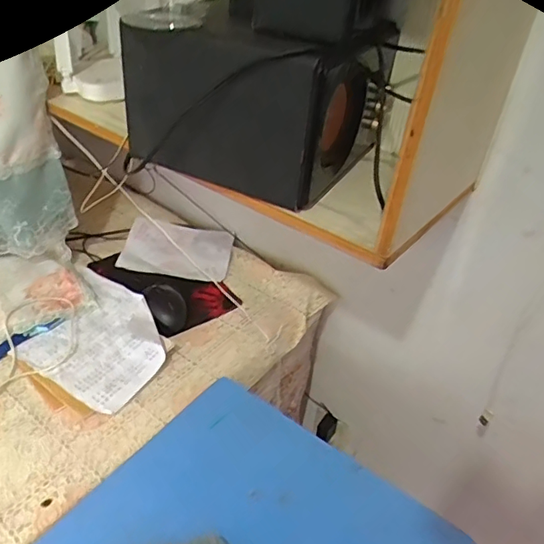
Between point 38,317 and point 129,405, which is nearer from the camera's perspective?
point 129,405

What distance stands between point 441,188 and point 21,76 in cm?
63.5

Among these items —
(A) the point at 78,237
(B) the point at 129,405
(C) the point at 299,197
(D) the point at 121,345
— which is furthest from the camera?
(A) the point at 78,237

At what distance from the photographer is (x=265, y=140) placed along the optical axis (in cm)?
57.1

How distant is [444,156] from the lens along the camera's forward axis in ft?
2.36

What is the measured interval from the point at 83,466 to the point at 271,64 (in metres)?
0.54

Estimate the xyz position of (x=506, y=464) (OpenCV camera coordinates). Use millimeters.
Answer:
(414, 341, 916)

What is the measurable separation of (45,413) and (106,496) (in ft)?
0.51

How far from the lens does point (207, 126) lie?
0.60 meters

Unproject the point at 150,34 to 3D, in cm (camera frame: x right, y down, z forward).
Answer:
(-13.4, -26.2, 56.5)

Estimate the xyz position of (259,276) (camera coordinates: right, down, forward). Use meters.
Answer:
(-0.025, 0.008, 1.008)

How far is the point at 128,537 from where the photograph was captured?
603 millimetres

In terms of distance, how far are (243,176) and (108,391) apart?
0.38 m

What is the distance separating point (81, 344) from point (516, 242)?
0.66 metres

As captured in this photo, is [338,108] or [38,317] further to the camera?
[38,317]

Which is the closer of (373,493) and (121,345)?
(373,493)

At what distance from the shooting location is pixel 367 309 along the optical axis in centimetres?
93.7

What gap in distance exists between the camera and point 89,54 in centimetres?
86.8

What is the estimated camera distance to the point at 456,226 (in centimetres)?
77.8

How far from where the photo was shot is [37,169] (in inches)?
33.25

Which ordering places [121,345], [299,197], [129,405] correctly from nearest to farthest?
[299,197] → [129,405] → [121,345]

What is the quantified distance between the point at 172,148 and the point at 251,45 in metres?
0.17

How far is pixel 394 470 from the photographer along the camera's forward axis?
1.11 meters
